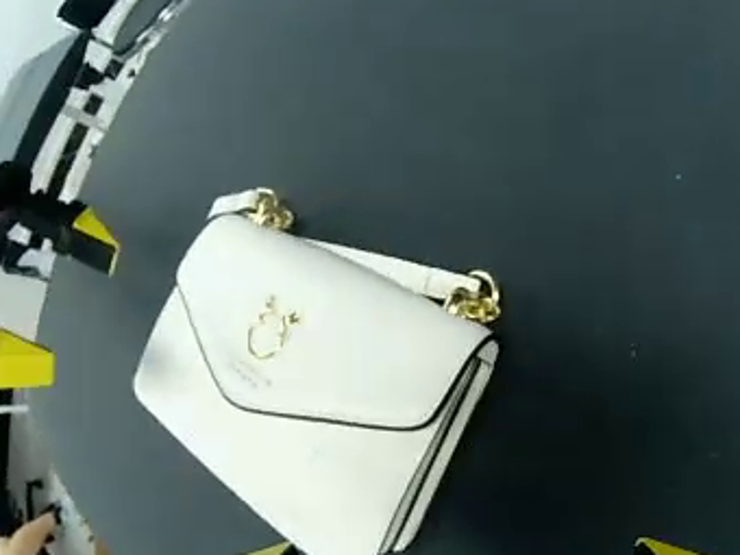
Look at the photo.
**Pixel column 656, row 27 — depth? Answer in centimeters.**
23.7 cm

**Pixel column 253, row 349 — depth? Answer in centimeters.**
23.0 cm

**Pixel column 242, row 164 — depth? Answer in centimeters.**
36.7 cm

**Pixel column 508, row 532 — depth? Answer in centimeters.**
20.4 cm

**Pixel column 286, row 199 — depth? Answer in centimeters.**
33.1 cm

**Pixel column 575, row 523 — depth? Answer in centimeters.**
18.9 cm

